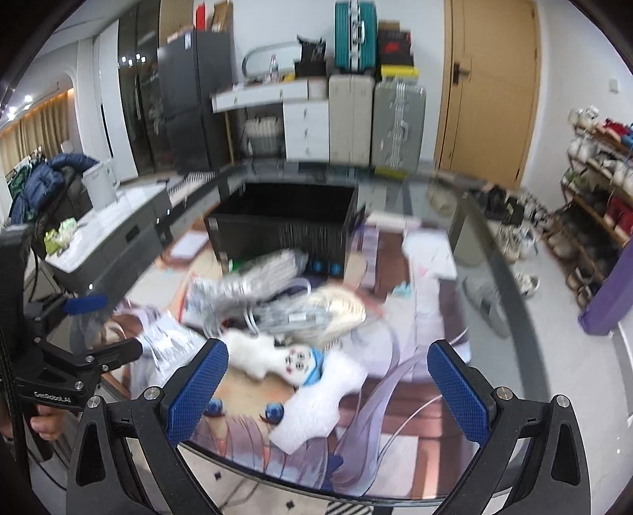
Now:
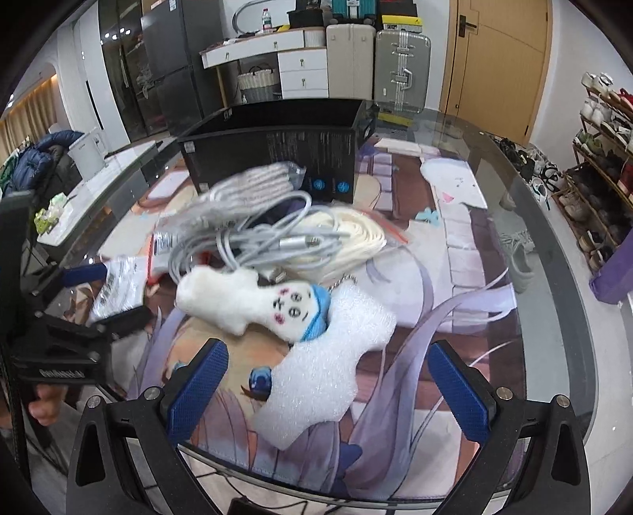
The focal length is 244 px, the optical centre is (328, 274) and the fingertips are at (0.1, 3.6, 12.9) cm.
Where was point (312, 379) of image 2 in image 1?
[310, 410]
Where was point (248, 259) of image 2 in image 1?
[267, 328]
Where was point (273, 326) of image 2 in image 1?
[285, 375]
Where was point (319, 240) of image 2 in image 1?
[316, 316]
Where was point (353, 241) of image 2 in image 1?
[341, 316]
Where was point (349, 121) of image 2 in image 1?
[342, 217]
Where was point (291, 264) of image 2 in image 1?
[296, 333]
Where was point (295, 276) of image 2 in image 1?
[299, 341]
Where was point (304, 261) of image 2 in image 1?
[305, 332]
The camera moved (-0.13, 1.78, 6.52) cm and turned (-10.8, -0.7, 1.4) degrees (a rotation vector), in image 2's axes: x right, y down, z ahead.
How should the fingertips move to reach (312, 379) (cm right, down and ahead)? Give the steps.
In image 1: (310, 410)
Lens distortion: too large to triangulate
Depth by eye ≈ 10.3 cm
Right of the camera ≈ -0.7 cm
Down from the camera ≈ 4.7 cm
Offset = (right, down, depth) - fingertips = (-0.7, 4.7, 10.3) - (0.1, 3.6, 12.9) = (-0.8, 1.1, -2.6) cm
Would the fingertips close on that exact spot? maybe
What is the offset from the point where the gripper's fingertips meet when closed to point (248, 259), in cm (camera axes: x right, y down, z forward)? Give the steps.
In image 1: (267, 328)
Lens distortion: small
Without the rotation = (267, 328) rotated by (10.8, 0.7, -1.4) degrees = (272, 282)
Parallax in x = 272 - 248 = 24 px
Pixels from centre = 272 - 328 = -56 px
Depth = (focal length × move right - pixels from centre × move ahead) / parallax = (244 × (-0.13) - (-56) × 6.52) / 24 = (-31.72 - (-365.12)) / 24 = 333.4 / 24 = 13.9 cm
Right of the camera = (x - centre x) × depth / focal length = (248 - 328) × 13.9 / 244 = -4.6 cm
Down from the camera = (y - centre y) × depth / focal length = (259 - 274) × 13.9 / 244 = -0.9 cm
Offset = (right, down, depth) - fingertips = (-4.6, -0.9, 13.9) - (0.1, 3.6, 12.9) = (-4.7, -4.5, 1.0) cm
Would the fingertips close on that exact spot? no
